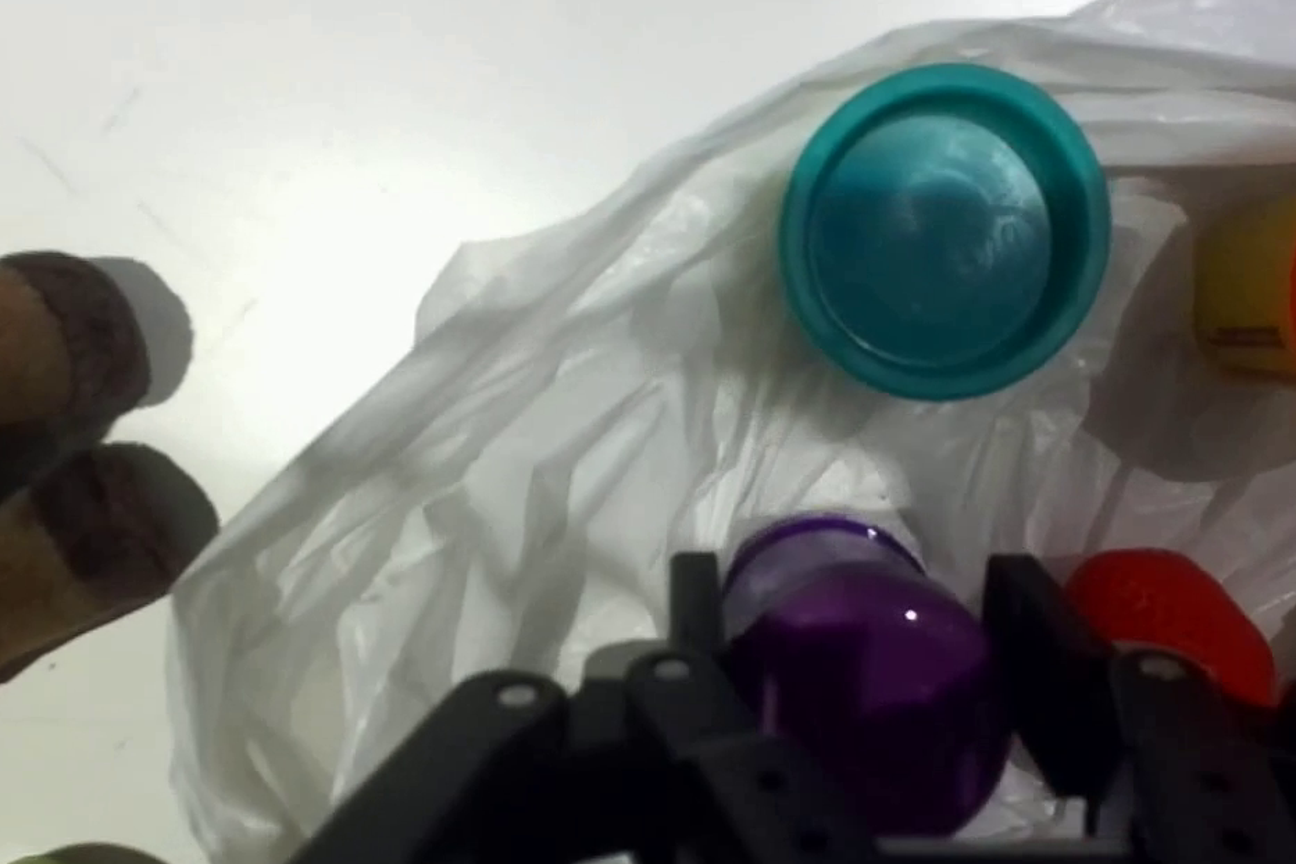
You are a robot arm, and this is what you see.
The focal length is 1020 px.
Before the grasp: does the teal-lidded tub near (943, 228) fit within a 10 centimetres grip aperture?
Yes.
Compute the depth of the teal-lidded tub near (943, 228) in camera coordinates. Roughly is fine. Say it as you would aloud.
Sixteen centimetres.
